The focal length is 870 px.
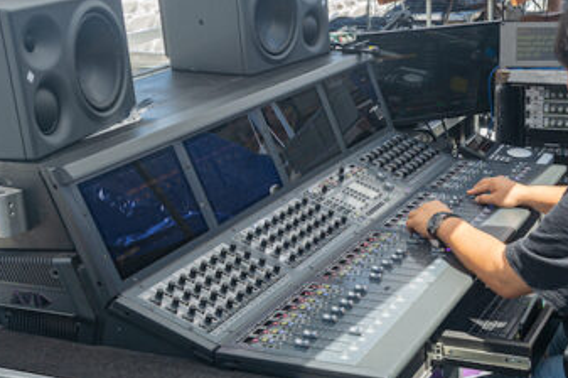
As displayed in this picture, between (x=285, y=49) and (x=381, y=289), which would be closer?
(x=381, y=289)

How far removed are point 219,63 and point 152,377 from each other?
0.98 meters

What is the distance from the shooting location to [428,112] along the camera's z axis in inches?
101

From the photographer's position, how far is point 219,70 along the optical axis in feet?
7.35

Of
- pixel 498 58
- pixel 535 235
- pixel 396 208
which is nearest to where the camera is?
pixel 535 235

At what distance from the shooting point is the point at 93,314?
1594 millimetres

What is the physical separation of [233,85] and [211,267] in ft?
1.95

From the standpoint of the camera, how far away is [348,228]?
196cm

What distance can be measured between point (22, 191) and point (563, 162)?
177 centimetres

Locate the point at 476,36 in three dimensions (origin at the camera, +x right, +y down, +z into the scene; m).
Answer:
(0.60, -0.47, 2.69)

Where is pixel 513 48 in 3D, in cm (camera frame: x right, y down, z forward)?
(71, -44, 267)

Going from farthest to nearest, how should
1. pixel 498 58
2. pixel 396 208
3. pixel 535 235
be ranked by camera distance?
pixel 498 58
pixel 396 208
pixel 535 235

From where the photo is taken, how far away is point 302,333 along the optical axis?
1.52 metres

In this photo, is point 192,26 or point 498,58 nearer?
point 192,26

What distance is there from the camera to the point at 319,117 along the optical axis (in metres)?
2.21

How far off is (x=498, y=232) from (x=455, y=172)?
0.43 metres

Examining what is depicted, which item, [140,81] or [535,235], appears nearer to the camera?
[535,235]

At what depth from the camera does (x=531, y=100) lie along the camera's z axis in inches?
108

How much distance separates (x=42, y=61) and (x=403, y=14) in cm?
397

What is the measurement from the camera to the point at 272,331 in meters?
1.55

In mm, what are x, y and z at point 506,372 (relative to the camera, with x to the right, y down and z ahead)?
(412, 339, 1563)

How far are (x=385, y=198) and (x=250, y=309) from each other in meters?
0.62

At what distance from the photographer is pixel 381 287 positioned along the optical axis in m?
1.67
